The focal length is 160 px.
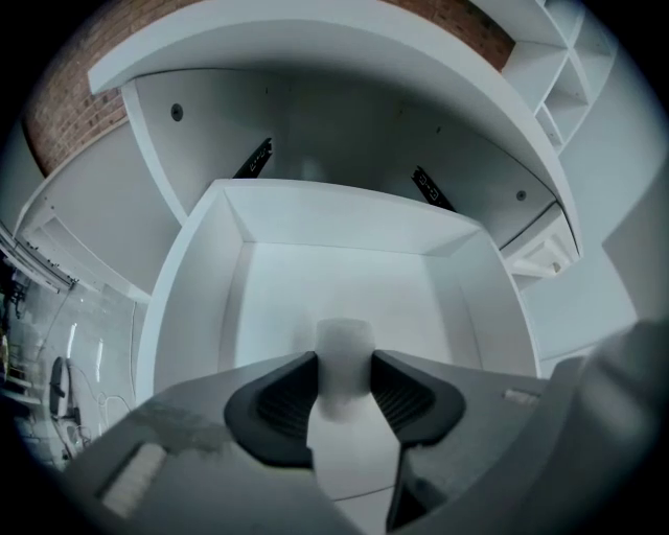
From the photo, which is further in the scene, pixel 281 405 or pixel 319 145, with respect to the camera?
pixel 319 145

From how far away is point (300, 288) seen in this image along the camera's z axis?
15.6cm

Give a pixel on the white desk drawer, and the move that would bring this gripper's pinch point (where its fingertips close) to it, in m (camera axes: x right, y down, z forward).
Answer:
(337, 202), offset (-0.008, -0.114, 0.028)

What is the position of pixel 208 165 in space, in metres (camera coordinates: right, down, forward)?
(-0.134, -0.108, 0.119)

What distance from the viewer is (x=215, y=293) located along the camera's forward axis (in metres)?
0.122

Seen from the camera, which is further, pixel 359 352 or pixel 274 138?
pixel 274 138

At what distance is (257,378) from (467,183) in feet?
1.180

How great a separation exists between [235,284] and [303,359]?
106 millimetres

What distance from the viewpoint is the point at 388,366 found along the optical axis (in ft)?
0.271

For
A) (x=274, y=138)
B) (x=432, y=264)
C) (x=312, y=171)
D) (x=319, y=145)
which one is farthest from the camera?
(x=312, y=171)

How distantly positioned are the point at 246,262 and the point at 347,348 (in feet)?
0.443

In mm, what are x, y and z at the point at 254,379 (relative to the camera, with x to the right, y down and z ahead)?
(-38, 51, 59)

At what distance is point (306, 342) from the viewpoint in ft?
0.441

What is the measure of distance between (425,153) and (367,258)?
33.5cm

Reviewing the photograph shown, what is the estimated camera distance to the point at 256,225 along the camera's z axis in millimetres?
154

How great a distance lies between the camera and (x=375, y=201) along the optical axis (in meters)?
0.138

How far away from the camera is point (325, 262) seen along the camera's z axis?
0.573 feet

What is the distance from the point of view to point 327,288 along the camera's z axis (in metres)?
0.161
